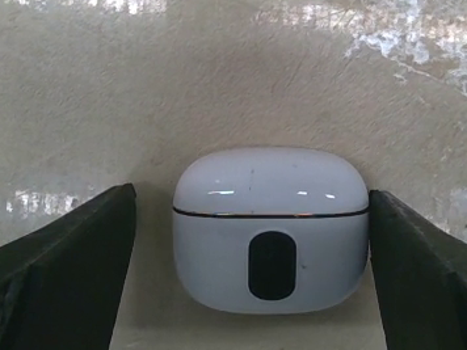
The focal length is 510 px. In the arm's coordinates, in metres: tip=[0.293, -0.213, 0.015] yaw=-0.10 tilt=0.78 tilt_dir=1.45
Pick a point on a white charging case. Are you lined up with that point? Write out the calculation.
White charging case: pixel (272, 222)
Going straight down, the gripper lands at: (250, 202)
Offset right in the picture ~ 0.006 m
Offset up in the picture ~ 0.000 m
Picture right, in the arm's axes = (cos(yaw), sin(yaw)) = (cos(-0.10), sin(-0.10)) = (0.995, -0.100)
Picture up, in the arm's axes = (-sin(yaw), cos(yaw)) = (0.100, 0.995)
Move = offset right * picture right + offset up * picture up = 0.006 * (0.995, -0.100) + 0.000 * (0.100, 0.995) = (0.006, -0.001) m
New position = tip + move = (0.293, -0.213) + (0.006, -0.001) = (0.299, -0.214) m
Distance to move = sqrt(0.006**2 + (-0.001)**2) = 0.006 m
Lined up (within 0.02 m)? 0.006 < 0.02, so yes
